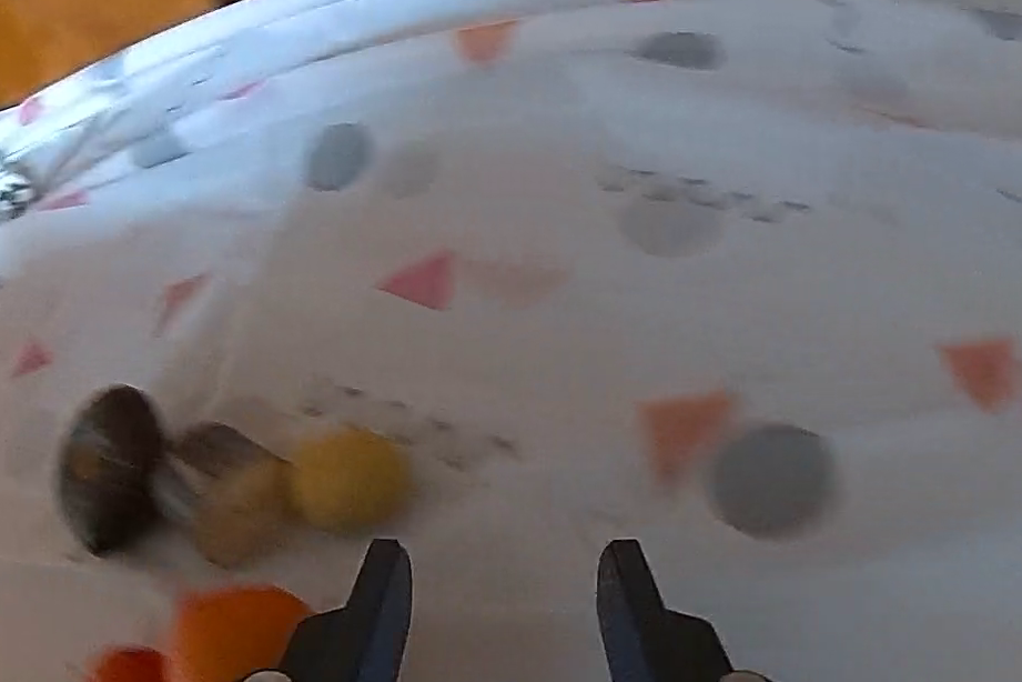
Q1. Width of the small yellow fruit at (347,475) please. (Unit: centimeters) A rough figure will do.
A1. 3 cm wide.

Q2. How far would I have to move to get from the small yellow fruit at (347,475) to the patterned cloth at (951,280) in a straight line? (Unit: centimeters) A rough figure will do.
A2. 17 cm

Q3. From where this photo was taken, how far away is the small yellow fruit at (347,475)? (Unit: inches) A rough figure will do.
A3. It's about 6 in away.

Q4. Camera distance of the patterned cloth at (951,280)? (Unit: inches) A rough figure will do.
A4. It's about 6 in away.

